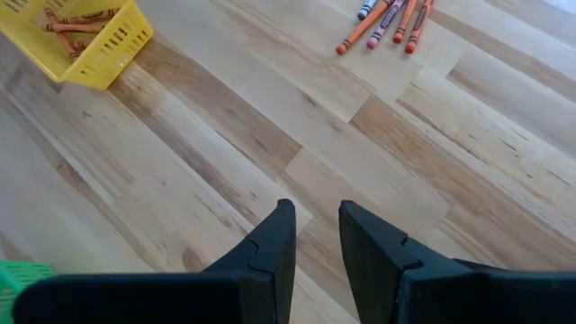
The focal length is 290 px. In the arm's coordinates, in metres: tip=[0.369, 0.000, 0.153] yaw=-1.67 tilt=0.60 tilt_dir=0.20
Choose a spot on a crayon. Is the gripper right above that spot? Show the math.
Crayon: pixel (381, 30)
Spot straight below the gripper: (342, 219)
Gap right in the image ≈ 0.045 m
Gap up in the image ≈ 0.182 m
Image right, in the arm's axes = (cos(yaw), sin(yaw)) = (cos(-1.67), sin(-1.67)) = (-0.099, -0.995)
Image up, in the arm's axes = (-sin(yaw), cos(yaw)) = (0.995, -0.099)
Move = gap right * image right + gap up * image up = 0.045 * (-0.099, -0.995) + 0.182 * (0.995, -0.099) = (0.177, -0.063) m
Target = tip + move = (0.369, 0.000) + (0.177, -0.063) = (0.546, -0.063) m
Distance to move = sqrt(0.177^2 + (-0.063)^2) = 0.188 m
Lined up (within 0.02 m)? 0.188 >= 0.02, so no
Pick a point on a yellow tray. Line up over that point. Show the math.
Yellow tray: pixel (124, 35)
Spot straight below the gripper: (342, 219)
Gap right in the image ≈ -0.215 m
Gap up in the image ≈ 0.187 m
Image right, in the arm's axes = (cos(yaw), sin(yaw)) = (cos(-1.67), sin(-1.67)) = (-0.099, -0.995)
Image up, in the arm's axes = (-sin(yaw), cos(yaw)) = (0.995, -0.099)
Move = gap right * image right + gap up * image up = -0.215 * (-0.099, -0.995) + 0.187 * (0.995, -0.099) = (0.207, 0.195) m
Target = tip + move = (0.369, 0.000) + (0.207, 0.195) = (0.576, 0.195) m
Distance to move = sqrt(0.207^2 + 0.195^2) = 0.284 m
Already lined up (within 0.02 m)? 0.284 >= 0.02, so no
